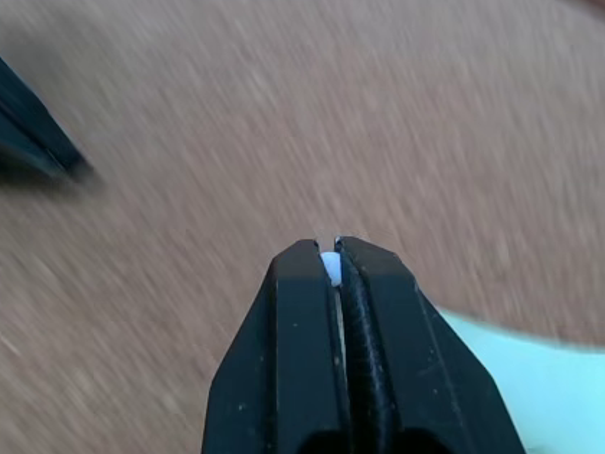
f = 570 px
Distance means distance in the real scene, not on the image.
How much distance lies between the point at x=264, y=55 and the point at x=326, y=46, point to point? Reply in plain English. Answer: approx 0.021 meters
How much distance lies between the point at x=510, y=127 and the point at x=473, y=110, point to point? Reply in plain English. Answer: approx 0.012 meters
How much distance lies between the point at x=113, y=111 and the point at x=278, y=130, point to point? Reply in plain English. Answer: approx 0.050 meters
